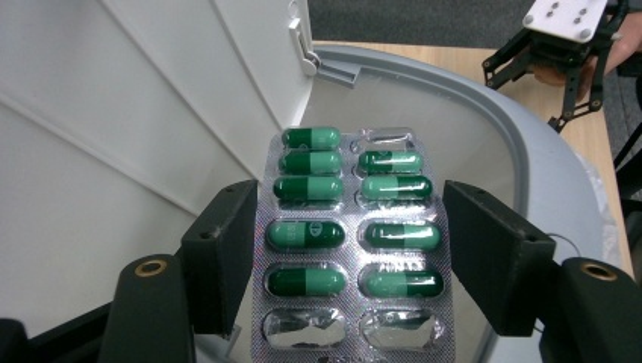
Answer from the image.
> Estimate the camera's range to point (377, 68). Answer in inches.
7.5 in
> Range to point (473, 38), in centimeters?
126.8 cm
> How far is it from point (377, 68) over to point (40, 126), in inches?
6.3 in
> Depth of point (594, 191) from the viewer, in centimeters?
15.2 cm
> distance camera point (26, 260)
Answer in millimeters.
84 mm
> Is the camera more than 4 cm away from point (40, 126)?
yes
